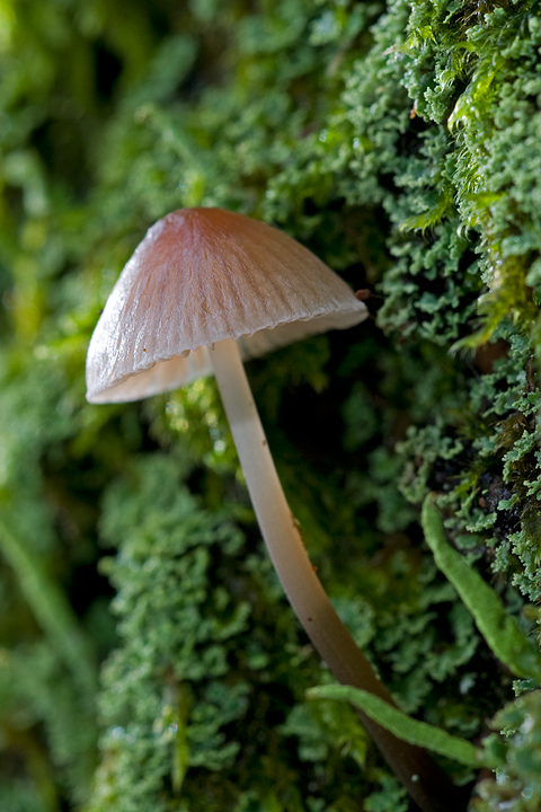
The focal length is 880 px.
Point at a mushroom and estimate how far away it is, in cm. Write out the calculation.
Pixel: (213, 329)
Endpoints: (173, 212), (425, 808)
Span in pixels = √((425 − 173)² + (808 − 212)²) = 647 px
Actual span ≈ 5.0 cm
Depth = focal length × actual span / span in pixels = 880 × 5.0 / 647 = 6.8 cm
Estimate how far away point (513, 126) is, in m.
0.055
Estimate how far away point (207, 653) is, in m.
0.081
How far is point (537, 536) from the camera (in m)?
0.061
